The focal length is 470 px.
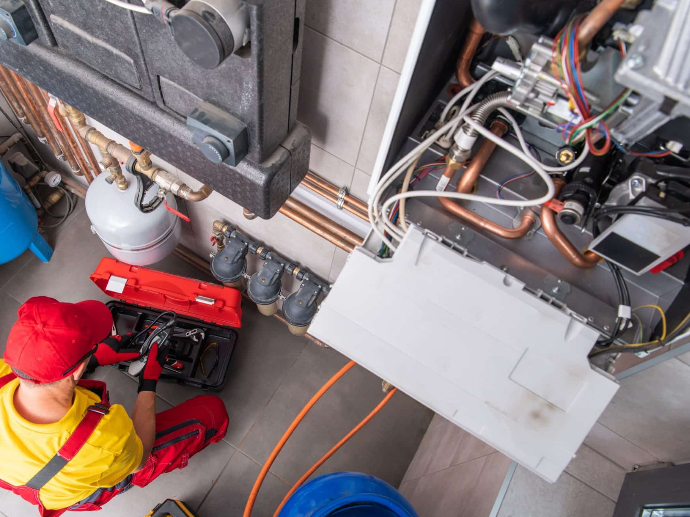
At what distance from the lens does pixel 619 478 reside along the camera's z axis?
3.41ft

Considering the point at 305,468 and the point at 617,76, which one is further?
the point at 305,468

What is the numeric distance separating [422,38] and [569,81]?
0.18m

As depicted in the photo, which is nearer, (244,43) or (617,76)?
(617,76)

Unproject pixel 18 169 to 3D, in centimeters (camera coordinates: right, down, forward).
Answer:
(-132, -36, 186)

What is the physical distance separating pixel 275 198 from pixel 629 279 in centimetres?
63

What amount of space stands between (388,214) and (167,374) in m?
1.19

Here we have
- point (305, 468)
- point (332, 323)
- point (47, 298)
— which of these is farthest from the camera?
point (305, 468)

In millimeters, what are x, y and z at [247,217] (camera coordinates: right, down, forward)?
(-262, -110, 1267)

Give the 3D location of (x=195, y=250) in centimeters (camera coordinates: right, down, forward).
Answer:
(-62, -3, 195)

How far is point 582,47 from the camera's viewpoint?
1.79ft

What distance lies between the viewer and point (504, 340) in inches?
28.2

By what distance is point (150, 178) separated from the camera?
133cm

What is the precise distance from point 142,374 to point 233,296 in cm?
39

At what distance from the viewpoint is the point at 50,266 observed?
194 cm

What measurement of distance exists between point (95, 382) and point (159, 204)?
57 centimetres

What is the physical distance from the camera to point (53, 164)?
2.05 metres

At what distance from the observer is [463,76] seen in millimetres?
793

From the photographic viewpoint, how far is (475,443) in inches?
50.3

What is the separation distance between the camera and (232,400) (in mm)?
1799

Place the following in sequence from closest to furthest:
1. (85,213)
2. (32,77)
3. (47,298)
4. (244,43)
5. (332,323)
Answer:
(244,43)
(332,323)
(32,77)
(47,298)
(85,213)

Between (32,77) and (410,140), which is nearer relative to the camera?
(410,140)

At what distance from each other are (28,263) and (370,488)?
1.74 meters
